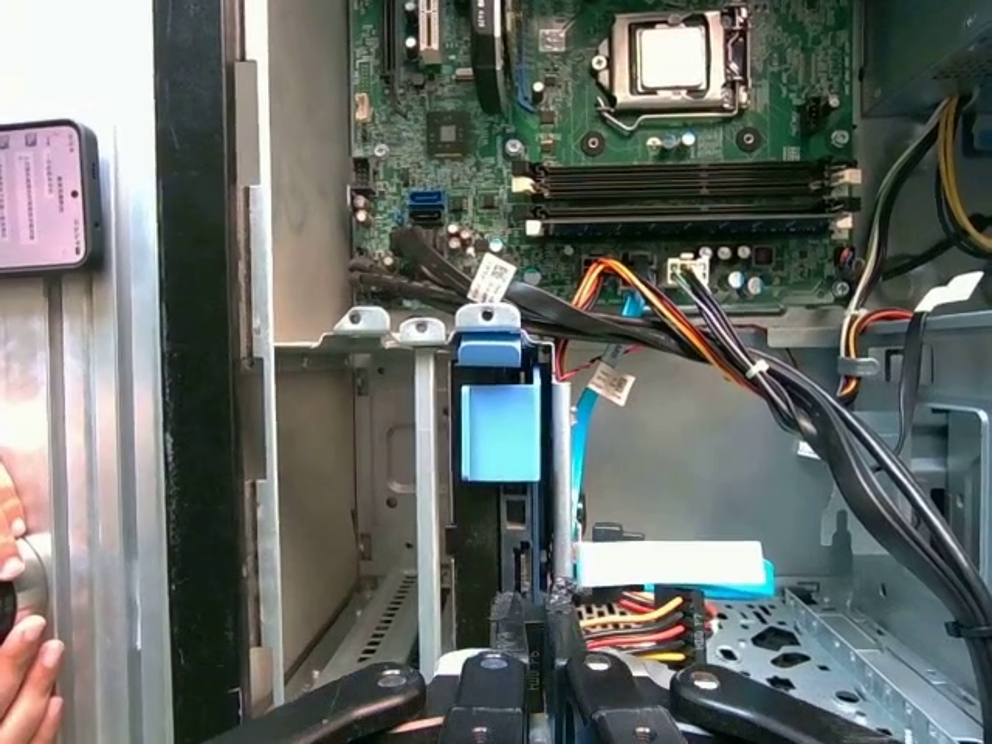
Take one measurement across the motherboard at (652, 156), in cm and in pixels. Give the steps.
Actual size ≈ 24.1 cm
Endpoints: (354, 156), (851, 156)
Size in pixels = 851 - 354 = 497 px
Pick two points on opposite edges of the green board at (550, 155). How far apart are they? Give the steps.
Actual size ≈ 24.2 cm
Endpoints: (355, 155), (851, 155)
Size in pixels = 851 - 355 = 496 px
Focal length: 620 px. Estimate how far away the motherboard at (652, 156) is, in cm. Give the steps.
Distance = focal length · actual size / size in pixels = 620 · 24.1 / 497 = 30.1 cm
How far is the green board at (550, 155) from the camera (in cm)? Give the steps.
Distance = focal length · actual size / size in pixels = 620 · 24.2 / 496 = 30.2 cm
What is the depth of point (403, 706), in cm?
10.0
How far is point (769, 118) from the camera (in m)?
0.294
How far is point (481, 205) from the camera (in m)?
0.302
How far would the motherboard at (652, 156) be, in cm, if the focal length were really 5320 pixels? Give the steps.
Distance = focal length · actual size / size in pixels = 5320 · 24.1 / 497 = 258.0 cm
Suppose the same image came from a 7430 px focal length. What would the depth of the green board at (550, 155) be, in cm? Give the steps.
Distance = focal length · actual size / size in pixels = 7430 · 24.2 / 496 = 362.5 cm
